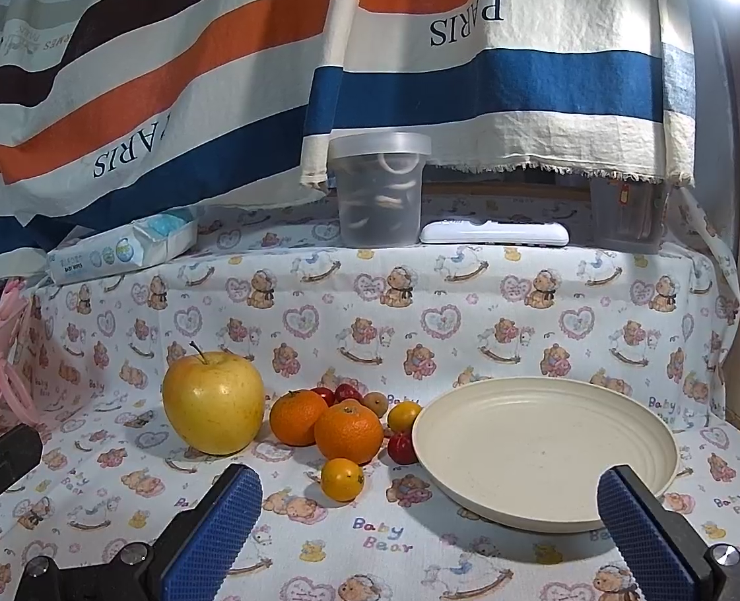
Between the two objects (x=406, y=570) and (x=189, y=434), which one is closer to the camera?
(x=406, y=570)

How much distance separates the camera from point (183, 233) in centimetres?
45.9

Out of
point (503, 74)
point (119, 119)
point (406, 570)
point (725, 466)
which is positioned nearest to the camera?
point (406, 570)

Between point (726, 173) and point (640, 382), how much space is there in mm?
260

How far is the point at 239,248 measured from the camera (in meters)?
0.482

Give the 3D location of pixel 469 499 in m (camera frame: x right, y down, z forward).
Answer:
(0.052, 0.107, 0.193)

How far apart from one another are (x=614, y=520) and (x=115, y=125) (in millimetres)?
565

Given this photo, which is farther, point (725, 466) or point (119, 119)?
point (119, 119)

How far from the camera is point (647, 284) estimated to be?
0.326 m

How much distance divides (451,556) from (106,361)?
17.96 inches

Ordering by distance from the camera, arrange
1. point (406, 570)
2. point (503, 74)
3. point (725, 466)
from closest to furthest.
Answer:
point (406, 570)
point (725, 466)
point (503, 74)

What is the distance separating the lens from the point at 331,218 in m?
0.498

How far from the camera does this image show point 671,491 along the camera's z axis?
0.203 meters

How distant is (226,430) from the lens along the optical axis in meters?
0.288

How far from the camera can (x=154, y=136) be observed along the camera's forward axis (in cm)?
40.4

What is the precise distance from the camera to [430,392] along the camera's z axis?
1.231ft

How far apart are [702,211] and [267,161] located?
0.468 m

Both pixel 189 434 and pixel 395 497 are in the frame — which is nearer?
pixel 395 497

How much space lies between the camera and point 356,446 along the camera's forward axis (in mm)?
270

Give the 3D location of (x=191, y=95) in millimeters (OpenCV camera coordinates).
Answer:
(-197, -222, 368)

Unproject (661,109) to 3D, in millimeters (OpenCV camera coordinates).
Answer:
(239, -177, 254)

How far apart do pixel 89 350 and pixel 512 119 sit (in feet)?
1.783

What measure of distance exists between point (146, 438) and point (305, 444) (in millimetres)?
165
